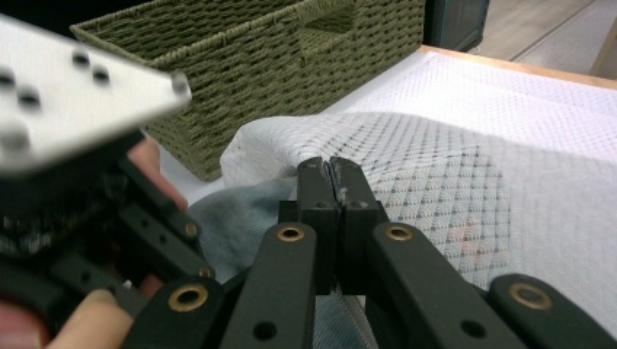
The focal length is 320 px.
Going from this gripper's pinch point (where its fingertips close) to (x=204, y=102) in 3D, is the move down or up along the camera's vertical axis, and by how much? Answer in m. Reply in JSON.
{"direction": "up", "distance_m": 0.069}

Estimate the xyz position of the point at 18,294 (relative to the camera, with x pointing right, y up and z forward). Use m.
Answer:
(-0.089, -0.037, 0.097)

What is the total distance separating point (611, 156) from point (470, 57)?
22.0cm

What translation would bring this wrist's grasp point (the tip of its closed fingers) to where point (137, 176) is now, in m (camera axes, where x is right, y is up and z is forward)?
(-0.080, 0.005, 0.020)

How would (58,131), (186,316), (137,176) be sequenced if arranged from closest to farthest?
1. (186,316)
2. (58,131)
3. (137,176)

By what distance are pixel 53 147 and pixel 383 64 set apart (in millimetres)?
402

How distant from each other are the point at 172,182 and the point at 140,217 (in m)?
0.20

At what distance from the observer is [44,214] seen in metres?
0.10

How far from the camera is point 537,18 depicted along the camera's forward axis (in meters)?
2.08

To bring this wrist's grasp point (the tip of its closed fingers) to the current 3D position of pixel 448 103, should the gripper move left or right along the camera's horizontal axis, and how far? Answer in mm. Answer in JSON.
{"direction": "right", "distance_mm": 144}

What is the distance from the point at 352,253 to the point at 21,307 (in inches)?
4.15

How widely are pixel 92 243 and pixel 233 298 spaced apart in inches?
3.52

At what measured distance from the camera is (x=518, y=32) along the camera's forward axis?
1.95 metres

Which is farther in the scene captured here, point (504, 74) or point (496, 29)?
point (496, 29)

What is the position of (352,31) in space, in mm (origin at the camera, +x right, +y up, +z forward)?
(51, 161, 356)

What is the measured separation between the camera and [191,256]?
0.429 ft

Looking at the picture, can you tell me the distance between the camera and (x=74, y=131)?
0.08m

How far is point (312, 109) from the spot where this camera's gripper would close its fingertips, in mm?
259

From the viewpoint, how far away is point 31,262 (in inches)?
3.98

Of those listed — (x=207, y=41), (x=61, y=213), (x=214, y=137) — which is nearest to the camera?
(x=61, y=213)

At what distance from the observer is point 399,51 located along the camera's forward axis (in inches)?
16.79

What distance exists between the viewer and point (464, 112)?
0.33 meters

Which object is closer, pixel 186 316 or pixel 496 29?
pixel 186 316

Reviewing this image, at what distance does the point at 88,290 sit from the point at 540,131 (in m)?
0.35

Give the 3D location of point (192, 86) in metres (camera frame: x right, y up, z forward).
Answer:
(-0.095, 0.073, 0.261)

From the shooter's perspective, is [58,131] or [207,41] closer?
[58,131]

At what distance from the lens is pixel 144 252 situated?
12.8 centimetres
